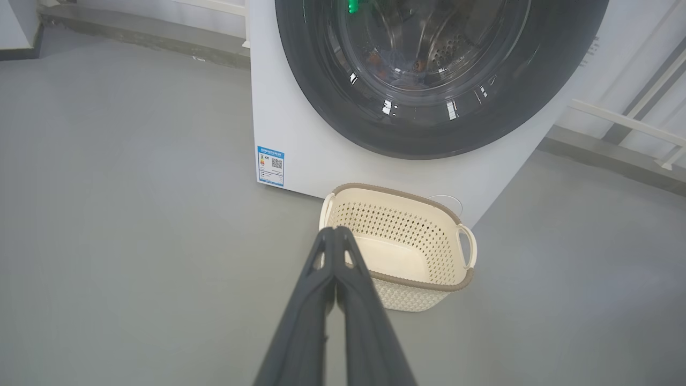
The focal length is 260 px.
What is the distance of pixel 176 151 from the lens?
0.721m

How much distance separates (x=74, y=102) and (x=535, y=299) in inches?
55.52

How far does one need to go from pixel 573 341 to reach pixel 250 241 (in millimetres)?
698

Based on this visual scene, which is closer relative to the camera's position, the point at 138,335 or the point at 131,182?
the point at 138,335

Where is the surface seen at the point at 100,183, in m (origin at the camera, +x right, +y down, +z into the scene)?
(-0.558, -0.012, 0.590)

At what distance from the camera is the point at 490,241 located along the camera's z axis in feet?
2.281

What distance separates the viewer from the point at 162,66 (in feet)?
3.692

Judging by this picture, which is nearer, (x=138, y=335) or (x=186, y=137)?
(x=138, y=335)

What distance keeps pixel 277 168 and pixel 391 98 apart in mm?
306

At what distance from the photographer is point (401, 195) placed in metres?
0.568

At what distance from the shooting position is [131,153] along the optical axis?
68.1 centimetres

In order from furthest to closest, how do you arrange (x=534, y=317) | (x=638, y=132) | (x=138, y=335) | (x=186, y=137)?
(x=638, y=132)
(x=186, y=137)
(x=534, y=317)
(x=138, y=335)

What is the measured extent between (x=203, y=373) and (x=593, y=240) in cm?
106.5

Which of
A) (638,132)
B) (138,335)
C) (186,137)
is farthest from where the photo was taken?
(638,132)

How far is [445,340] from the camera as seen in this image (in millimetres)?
475

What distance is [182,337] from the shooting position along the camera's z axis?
401mm

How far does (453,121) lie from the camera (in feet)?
1.504

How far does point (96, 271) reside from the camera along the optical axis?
447 millimetres

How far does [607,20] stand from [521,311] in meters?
0.540

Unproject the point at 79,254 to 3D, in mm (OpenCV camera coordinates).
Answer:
(-480, 120, 461)

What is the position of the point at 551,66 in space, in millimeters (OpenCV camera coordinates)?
(303, -177, 371)

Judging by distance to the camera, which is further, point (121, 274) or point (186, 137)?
point (186, 137)

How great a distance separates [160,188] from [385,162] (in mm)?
526
